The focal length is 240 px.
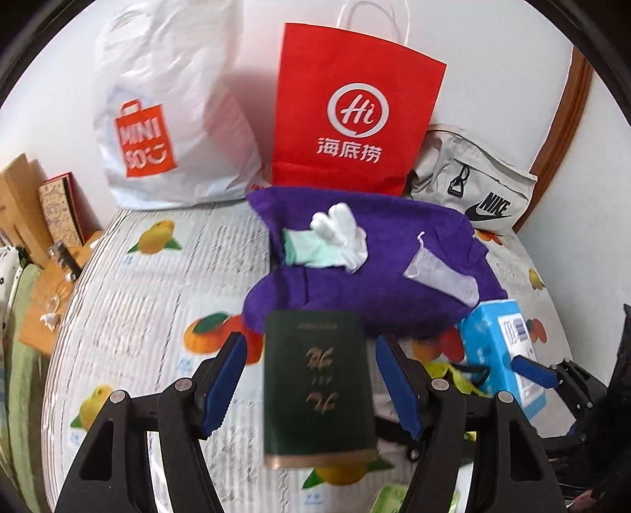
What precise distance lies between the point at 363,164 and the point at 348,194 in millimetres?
57

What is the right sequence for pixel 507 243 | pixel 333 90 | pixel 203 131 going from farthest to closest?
pixel 507 243 → pixel 333 90 → pixel 203 131

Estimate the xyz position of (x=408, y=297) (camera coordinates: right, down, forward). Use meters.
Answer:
(0.120, 0.029, 0.284)

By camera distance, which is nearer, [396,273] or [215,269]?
[215,269]

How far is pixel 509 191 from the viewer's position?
0.36m

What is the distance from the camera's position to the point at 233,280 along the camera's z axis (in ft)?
0.87

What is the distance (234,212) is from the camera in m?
0.34

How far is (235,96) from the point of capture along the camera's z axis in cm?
31.8

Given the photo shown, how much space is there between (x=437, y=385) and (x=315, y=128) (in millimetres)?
338

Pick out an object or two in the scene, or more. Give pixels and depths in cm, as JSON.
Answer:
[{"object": "red bag", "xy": [355, 111], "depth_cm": 27.5}, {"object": "bed", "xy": [130, 284], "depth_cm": 23.7}]

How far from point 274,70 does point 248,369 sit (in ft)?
1.44

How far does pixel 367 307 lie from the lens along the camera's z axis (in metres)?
0.26

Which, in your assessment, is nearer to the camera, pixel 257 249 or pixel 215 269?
pixel 215 269

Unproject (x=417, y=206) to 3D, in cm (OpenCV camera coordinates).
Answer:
(17.9, -11.4, 37.1)

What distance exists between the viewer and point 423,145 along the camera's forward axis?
36.8 cm

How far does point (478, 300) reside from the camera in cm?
29.5

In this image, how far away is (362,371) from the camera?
0.17 meters

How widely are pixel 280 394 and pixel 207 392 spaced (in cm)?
8.9
